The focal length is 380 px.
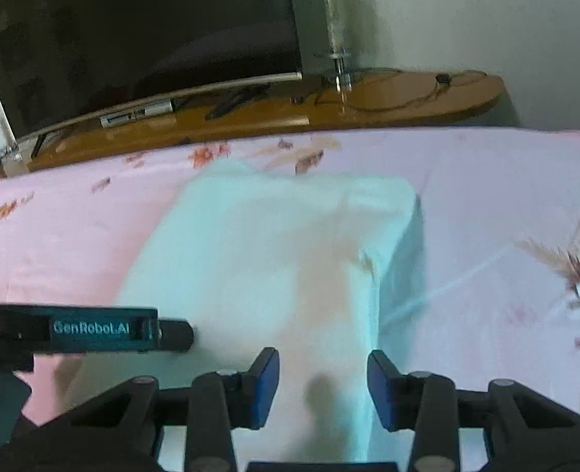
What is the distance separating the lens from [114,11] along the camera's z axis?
838 mm

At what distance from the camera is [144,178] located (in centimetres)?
47.6

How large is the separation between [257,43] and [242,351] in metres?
0.81

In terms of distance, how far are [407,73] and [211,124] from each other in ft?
1.82

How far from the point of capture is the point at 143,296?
0.887 ft

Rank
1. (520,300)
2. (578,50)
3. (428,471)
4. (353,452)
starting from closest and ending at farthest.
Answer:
1. (428,471)
2. (353,452)
3. (520,300)
4. (578,50)

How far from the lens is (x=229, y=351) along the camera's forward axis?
0.22 metres

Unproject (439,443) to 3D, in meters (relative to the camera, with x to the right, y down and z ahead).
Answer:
(0.027, 0.038, 0.059)

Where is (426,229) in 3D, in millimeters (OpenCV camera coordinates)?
(109, -7, 293)

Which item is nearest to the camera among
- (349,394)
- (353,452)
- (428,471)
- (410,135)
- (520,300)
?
(428,471)

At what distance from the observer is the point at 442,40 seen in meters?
0.91

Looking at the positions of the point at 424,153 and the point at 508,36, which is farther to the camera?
the point at 508,36

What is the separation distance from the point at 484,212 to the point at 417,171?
9.3cm

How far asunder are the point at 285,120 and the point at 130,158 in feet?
1.16

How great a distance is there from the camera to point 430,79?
2.955ft

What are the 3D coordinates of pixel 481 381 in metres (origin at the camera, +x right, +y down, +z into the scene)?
(0.104, 0.079, 0.180)

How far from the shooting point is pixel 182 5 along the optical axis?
0.81 m

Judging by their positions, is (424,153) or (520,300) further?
(424,153)

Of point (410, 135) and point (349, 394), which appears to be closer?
point (349, 394)

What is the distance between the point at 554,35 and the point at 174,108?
110.4cm

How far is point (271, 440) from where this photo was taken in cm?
17.5

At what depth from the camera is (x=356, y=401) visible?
0.18 meters

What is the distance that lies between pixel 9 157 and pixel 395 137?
5.203ft
